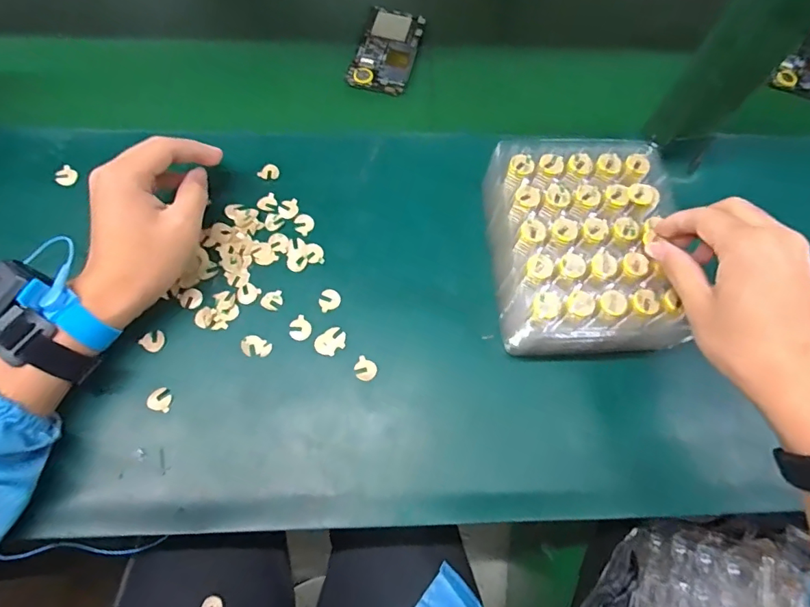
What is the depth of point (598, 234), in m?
0.372
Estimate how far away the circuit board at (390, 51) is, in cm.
53.6
